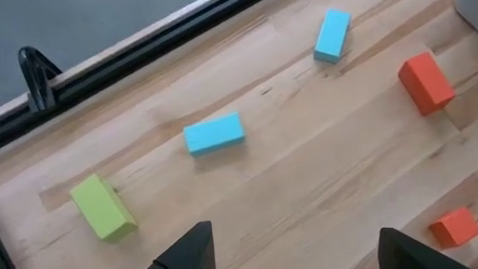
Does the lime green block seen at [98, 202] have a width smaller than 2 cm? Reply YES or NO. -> NO
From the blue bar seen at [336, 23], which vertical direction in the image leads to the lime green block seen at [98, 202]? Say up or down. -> Down
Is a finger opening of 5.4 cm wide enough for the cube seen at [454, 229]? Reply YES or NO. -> YES
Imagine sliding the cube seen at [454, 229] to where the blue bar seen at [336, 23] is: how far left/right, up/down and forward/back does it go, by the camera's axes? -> 10.6 cm to the left / 23.5 cm up / 7.1 cm forward
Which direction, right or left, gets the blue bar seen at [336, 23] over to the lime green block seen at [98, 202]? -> Left
